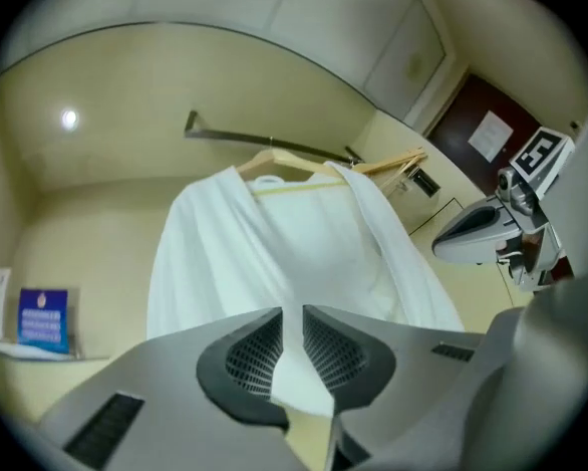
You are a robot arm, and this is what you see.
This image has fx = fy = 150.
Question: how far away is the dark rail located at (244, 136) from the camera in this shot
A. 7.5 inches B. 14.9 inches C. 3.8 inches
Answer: B

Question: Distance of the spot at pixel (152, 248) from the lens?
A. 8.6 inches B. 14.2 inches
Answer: B

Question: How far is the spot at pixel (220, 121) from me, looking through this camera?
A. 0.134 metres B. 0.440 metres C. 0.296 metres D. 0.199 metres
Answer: B

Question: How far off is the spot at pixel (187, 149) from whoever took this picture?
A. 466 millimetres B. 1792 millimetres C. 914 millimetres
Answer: A

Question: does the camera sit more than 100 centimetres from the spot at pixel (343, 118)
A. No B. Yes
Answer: A

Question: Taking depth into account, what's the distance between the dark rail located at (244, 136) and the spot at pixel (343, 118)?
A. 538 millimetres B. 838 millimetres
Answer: A

